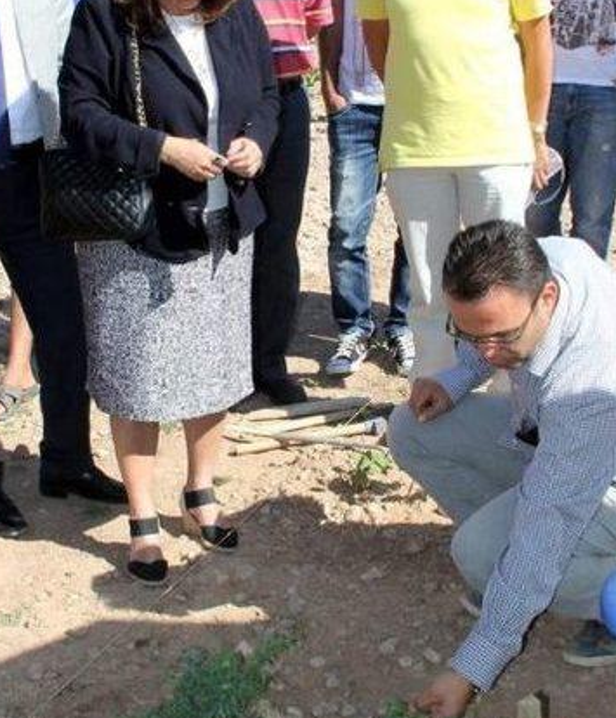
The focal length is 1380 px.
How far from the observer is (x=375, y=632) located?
11.7ft

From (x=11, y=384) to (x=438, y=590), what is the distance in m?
1.80

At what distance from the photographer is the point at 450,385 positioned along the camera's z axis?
11.7 ft

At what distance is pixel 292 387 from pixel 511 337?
188 centimetres

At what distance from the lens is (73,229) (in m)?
3.40

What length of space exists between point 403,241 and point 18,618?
168 cm

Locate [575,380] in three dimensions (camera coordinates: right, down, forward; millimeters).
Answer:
(557, 45, 2927)

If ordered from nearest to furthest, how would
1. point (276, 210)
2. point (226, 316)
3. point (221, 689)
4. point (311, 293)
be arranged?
1. point (221, 689)
2. point (226, 316)
3. point (276, 210)
4. point (311, 293)

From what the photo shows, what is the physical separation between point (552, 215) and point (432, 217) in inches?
28.7

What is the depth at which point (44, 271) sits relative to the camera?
3.78 metres

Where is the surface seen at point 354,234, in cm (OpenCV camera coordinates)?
(16, -43, 486)

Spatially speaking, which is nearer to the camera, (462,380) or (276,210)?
(462,380)

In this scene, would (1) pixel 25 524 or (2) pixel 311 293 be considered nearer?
(1) pixel 25 524

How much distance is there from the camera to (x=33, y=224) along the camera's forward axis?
3723mm

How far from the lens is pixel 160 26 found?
3.37m

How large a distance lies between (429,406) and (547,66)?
1186 millimetres

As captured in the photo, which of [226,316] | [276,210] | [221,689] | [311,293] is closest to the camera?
[221,689]

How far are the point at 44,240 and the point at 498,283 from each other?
58.1 inches

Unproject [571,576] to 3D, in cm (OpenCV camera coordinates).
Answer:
(61, 51, 326)

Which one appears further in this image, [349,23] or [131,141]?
[349,23]

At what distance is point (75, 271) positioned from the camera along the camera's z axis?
12.6ft

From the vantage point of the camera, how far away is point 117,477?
432cm

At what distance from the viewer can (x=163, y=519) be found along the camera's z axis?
4055 mm
